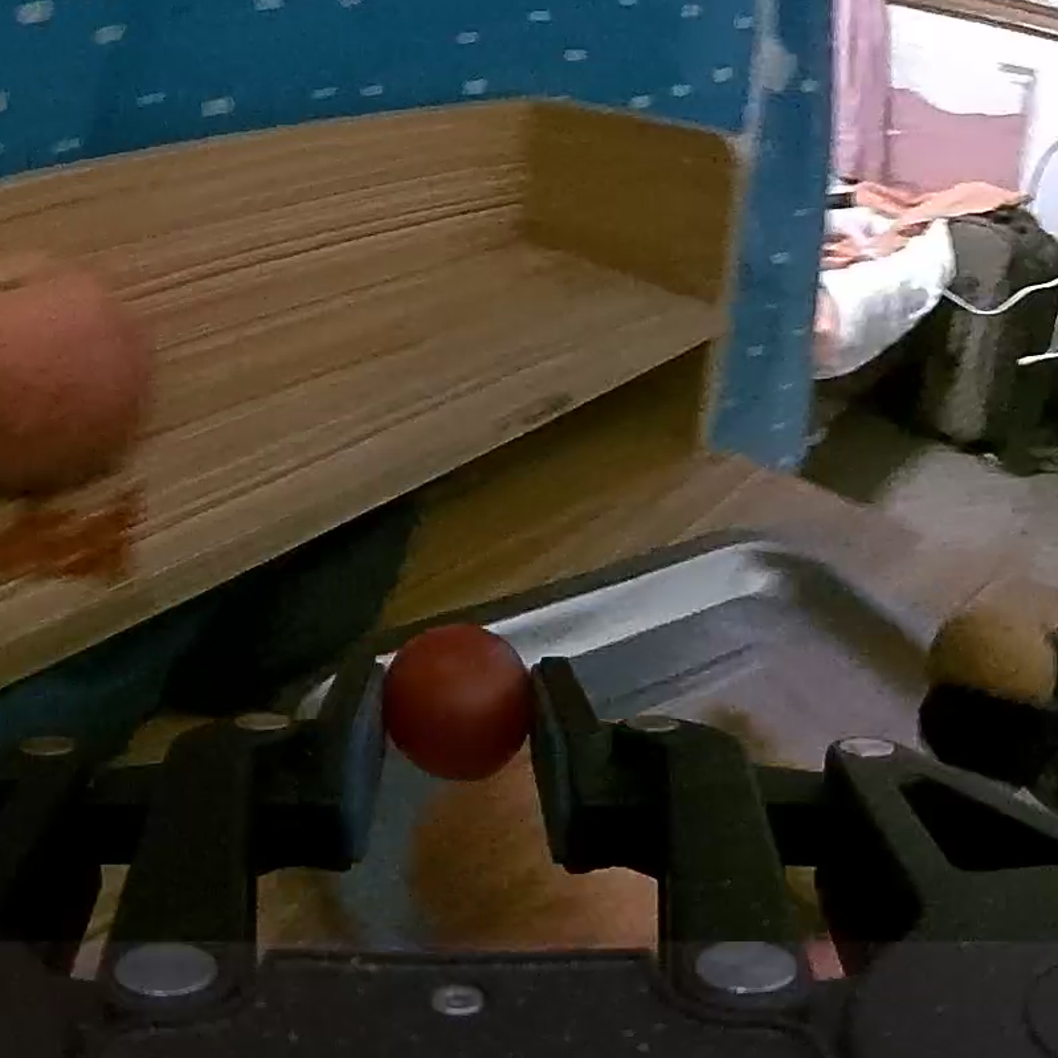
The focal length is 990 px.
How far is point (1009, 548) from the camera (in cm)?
170.2
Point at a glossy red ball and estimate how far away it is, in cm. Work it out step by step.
Position in the image: (453, 699)
Opposite edges: (456, 624), (456, 781)
Apparent span = 781 - 624 = 157 px
Actual span ≈ 2.5 cm
Distance from the camera = focal length · actual span / apparent span = 990 · 2.5 / 157 = 15.8 cm
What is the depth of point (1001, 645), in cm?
17.1
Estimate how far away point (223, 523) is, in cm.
24.5
